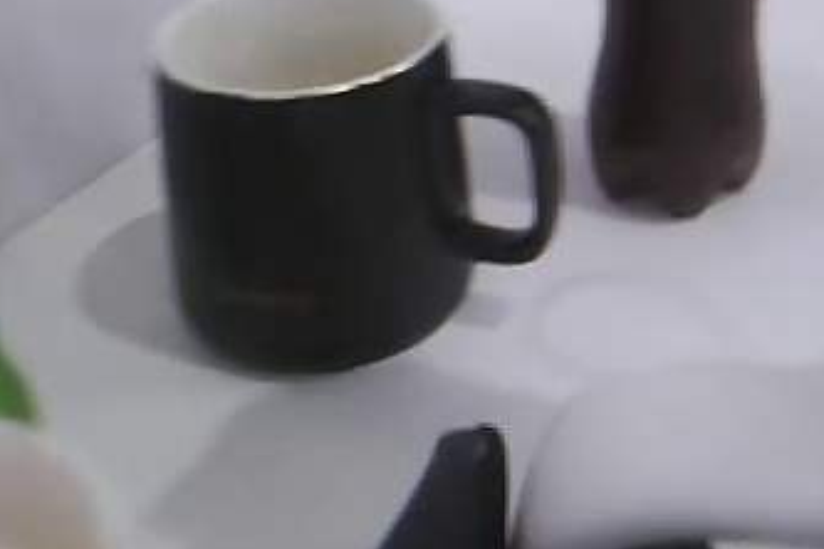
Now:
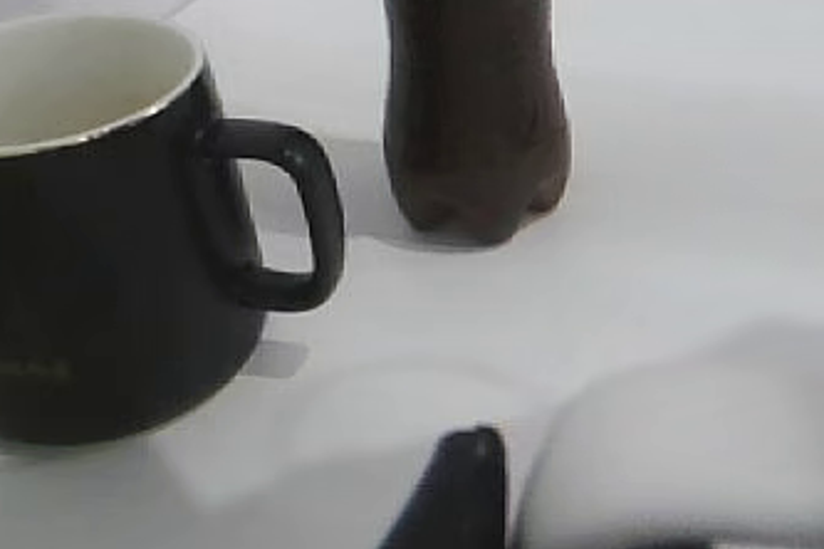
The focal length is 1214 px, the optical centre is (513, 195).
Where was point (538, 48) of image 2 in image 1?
[748, 29]
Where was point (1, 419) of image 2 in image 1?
[239, 343]
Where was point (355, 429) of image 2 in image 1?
[560, 380]
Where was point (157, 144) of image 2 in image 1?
[400, 98]
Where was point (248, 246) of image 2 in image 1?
[467, 200]
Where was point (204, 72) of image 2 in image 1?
[448, 35]
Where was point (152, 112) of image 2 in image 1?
[402, 69]
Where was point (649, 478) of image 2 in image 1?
moved
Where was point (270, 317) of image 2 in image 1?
[481, 270]
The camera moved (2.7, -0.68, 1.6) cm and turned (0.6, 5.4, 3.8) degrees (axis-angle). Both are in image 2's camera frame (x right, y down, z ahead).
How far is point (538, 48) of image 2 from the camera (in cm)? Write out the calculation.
In image 1: (748, 29)
Lens distortion: small
Without the rotation = (748, 29) rotated by (-0.6, -5.4, -3.8) degrees = (620, 33)
Disparity in x = 620 - 538 = 82 px
Pixels from centre = 620 - 513 = 107 px
Depth = (focal length * move right - pixels from centre * move ahead) / disparity = (1214 * 2.7 - 107 * 1.6) / 82 = (3277.8 - 171.2) / 82 = 3106.6 / 82 = 37.9 cm
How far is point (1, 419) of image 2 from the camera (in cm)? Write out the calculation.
In image 1: (239, 343)
Lens distortion: small
Without the rotation = (239, 343) rotated by (-0.6, -5.4, -3.8) degrees = (127, 382)
Disparity in x = 127 - 1 = 126 px
Pixels from centre = 127 - 513 = -386 px
Depth = (focal length * move right - pixels from centre * move ahead) / disparity = (1214 * 2.7 - (-386) * 1.6) / 126 = (3277.8 - (-617.6)) / 126 = 3895.4 / 126 = 30.9 cm
